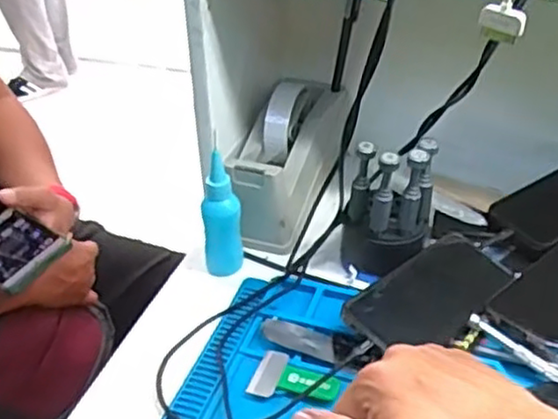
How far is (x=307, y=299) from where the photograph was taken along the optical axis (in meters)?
0.601

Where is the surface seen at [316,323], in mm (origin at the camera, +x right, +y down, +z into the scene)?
(32, 96, 582)

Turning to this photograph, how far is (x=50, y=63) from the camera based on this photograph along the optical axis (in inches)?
104.22

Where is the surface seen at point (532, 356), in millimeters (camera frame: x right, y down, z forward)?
(196, 114, 526)

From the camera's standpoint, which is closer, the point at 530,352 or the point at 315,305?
the point at 530,352

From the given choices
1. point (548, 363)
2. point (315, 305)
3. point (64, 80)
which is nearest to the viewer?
point (548, 363)

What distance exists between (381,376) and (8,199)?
49.9cm

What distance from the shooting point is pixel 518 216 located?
673 millimetres

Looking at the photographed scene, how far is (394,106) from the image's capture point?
72.2 cm

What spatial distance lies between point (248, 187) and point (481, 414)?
1.094ft

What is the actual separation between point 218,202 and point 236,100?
129mm

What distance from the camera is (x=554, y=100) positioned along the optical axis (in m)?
0.713

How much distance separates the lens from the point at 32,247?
0.733 metres

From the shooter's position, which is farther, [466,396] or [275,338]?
[275,338]

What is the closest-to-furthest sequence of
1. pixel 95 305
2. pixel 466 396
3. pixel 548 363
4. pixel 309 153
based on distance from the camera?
pixel 466 396 → pixel 548 363 → pixel 309 153 → pixel 95 305

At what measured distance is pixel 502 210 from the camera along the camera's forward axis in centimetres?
67.8

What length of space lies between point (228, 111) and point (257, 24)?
0.096 m

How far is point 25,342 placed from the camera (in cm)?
82.4

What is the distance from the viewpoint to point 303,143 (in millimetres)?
691

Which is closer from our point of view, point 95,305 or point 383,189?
point 383,189

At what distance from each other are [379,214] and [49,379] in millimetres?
500

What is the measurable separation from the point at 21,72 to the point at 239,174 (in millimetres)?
2185

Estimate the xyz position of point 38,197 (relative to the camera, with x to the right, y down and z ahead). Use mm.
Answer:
(-253, -12, 743)
